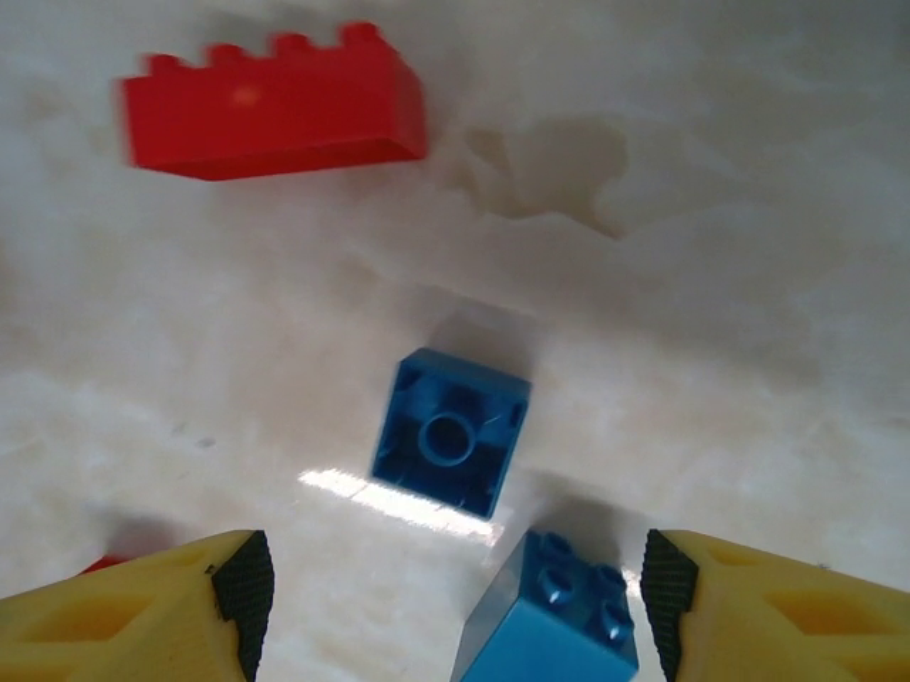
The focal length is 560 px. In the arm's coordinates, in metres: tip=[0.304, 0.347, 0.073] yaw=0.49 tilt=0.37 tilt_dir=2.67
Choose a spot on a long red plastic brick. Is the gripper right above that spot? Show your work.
Long red plastic brick: pixel (304, 107)
Spot straight below the gripper: (494, 470)
Error right in the image ≈ -0.039 m
Error up in the image ≈ 0.081 m
Image right, in the arm's axes = (cos(yaw), sin(yaw)) = (cos(0.49), sin(0.49)) = (0.882, 0.471)
Image up, in the arm's axes = (-sin(yaw), cos(yaw)) = (-0.471, 0.882)
Move = error right × image right + error up × image up = -0.039 × (0.882, 0.471) + 0.081 × (-0.471, 0.882) = (-0.073, 0.053) m
Goal = tip + move = (0.304, 0.347) + (-0.073, 0.053) = (0.231, 0.400) m
Distance to move = √((-0.073)² + 0.053²) = 0.090 m
Lined up (within 0.02 m)? 0.090 ≥ 0.02, so no
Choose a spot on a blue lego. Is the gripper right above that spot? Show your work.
Blue lego: pixel (457, 411)
Spot straight below the gripper: (494, 470)
Error right in the image ≈ -0.009 m
Error up in the image ≈ 0.014 m
Image right, in the arm's axes = (cos(yaw), sin(yaw)) = (cos(0.49), sin(0.49)) = (0.882, 0.471)
Image up, in the arm's axes = (-sin(yaw), cos(yaw)) = (-0.471, 0.882)
Move = error right × image right + error up × image up = -0.009 × (0.882, 0.471) + 0.014 × (-0.471, 0.882) = (-0.015, 0.008) m
Goal = tip + move = (0.304, 0.347) + (-0.015, 0.008) = (0.289, 0.355) m
Distance to move = √((-0.015)² + 0.008²) = 0.017 m
Lined up (within 0.02 m)? 0.017 < 0.02, so yes
